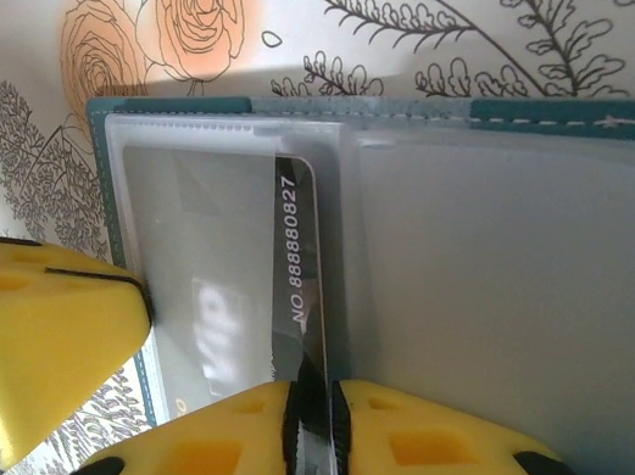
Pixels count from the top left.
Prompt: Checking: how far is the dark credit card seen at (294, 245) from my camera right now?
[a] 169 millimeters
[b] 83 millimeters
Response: b

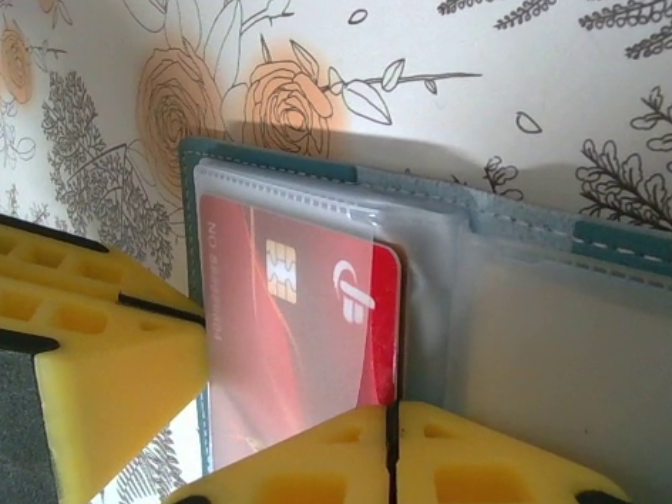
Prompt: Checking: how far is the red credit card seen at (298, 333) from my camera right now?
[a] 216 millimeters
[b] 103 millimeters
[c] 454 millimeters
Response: b

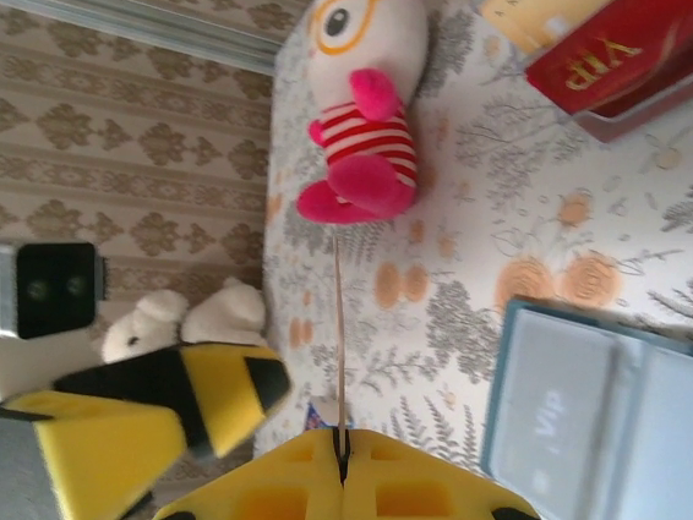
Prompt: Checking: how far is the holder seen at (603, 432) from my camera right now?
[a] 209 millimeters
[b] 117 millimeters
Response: a

